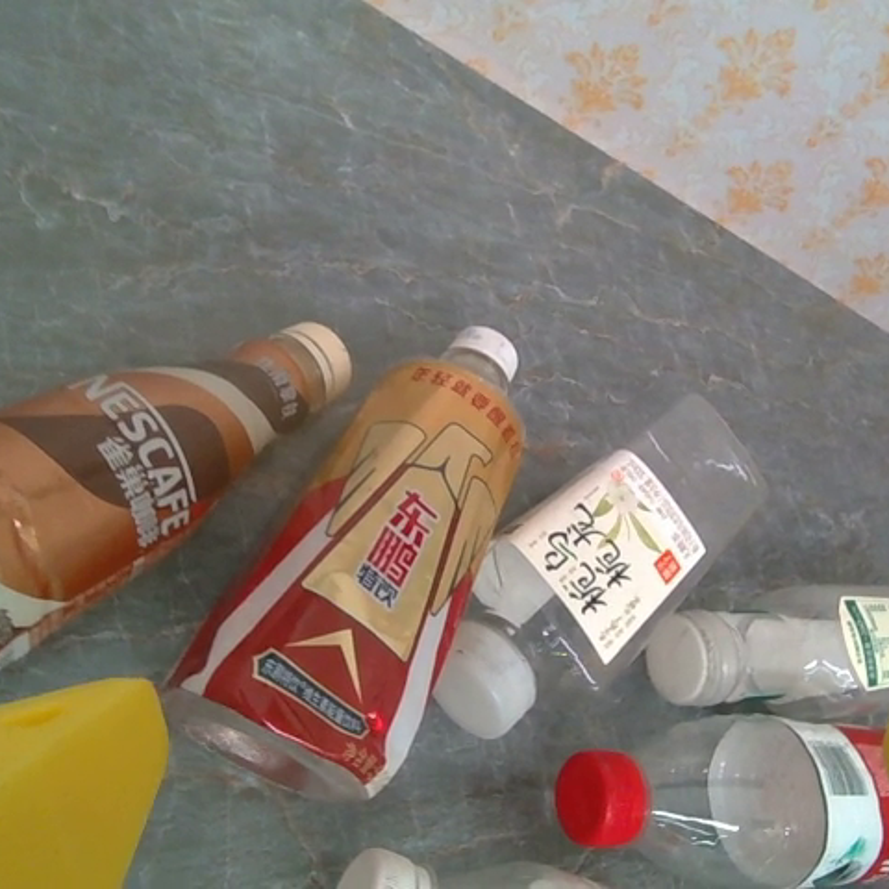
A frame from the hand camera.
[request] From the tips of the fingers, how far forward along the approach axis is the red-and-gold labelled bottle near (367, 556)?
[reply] Approximately 0.109 metres
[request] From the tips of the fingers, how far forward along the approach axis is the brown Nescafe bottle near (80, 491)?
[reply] Approximately 0.089 metres
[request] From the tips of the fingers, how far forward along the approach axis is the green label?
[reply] Approximately 0.189 metres
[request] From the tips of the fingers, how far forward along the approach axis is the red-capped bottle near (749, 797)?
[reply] Approximately 0.124 metres
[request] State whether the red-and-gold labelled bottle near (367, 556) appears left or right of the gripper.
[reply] Left
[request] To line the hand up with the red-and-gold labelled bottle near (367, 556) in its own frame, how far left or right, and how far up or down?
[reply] Left: 0.046 metres, down: 0.051 metres
